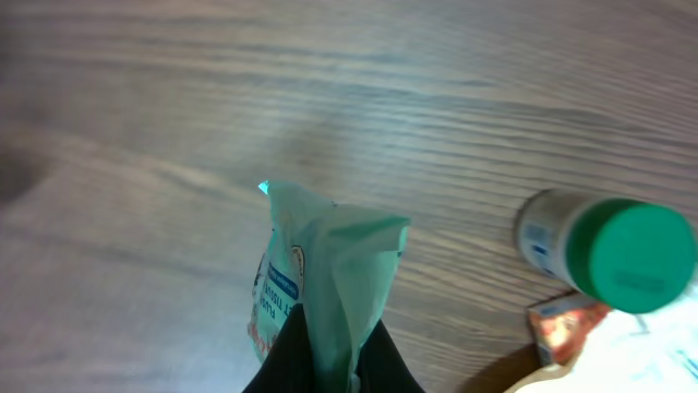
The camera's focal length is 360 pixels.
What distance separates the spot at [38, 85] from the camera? 10.0 inches
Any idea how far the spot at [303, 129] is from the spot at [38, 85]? 7.6 inches
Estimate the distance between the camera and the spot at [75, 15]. 9.8 inches
